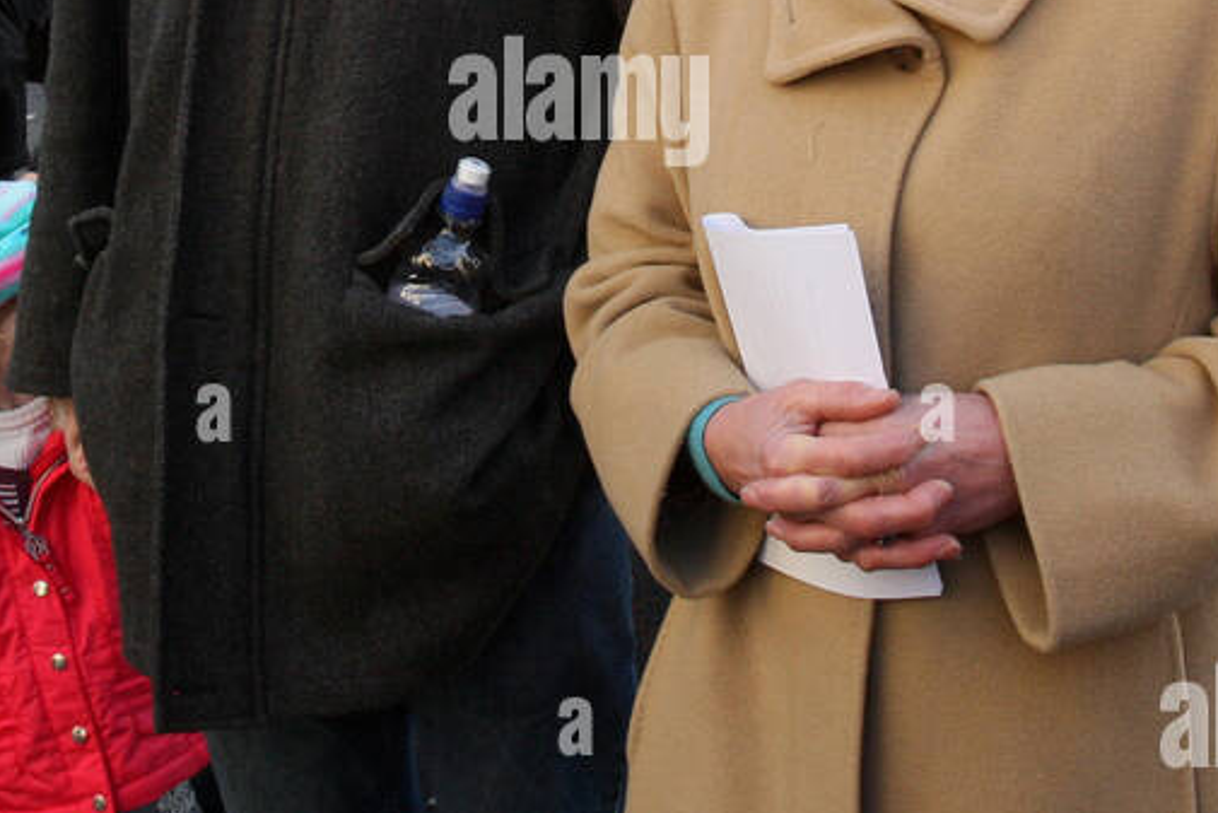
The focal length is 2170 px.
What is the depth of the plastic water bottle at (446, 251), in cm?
237.9
